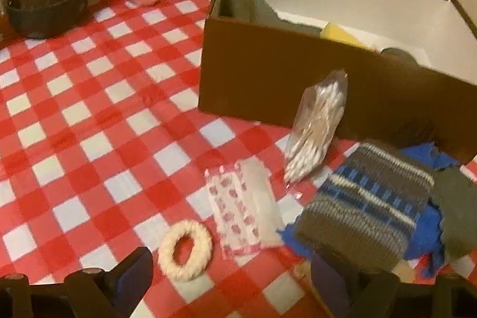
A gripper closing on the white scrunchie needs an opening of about 4 centimetres.
